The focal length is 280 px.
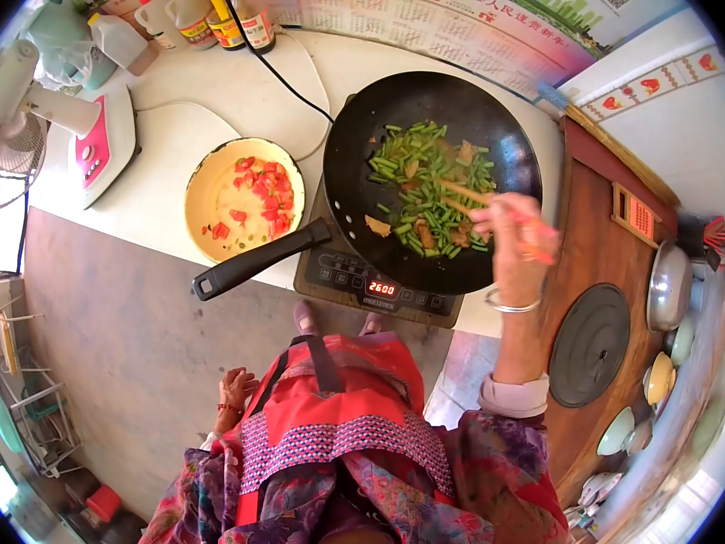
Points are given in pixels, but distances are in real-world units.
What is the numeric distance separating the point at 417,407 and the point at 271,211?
16.24 inches

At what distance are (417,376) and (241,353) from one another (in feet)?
3.028

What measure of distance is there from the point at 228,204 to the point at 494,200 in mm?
438

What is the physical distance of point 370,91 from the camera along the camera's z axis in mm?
336

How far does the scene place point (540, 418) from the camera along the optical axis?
25.6 centimetres

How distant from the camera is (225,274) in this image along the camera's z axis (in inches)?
11.36

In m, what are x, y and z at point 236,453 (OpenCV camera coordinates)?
(-0.127, 0.185, 0.219)

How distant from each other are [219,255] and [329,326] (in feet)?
2.523

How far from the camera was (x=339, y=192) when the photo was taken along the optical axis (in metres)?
0.351

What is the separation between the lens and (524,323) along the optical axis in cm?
24.8

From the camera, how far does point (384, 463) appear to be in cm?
19.7

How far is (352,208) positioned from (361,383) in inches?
9.72

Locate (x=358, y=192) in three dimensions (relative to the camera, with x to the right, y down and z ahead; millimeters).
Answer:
(-5, -113, 385)

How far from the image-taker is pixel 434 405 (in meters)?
1.121

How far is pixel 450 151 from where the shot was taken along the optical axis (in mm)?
405

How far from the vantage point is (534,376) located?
25.9 cm

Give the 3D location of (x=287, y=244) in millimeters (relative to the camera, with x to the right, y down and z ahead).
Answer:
(-87, -32, 315)
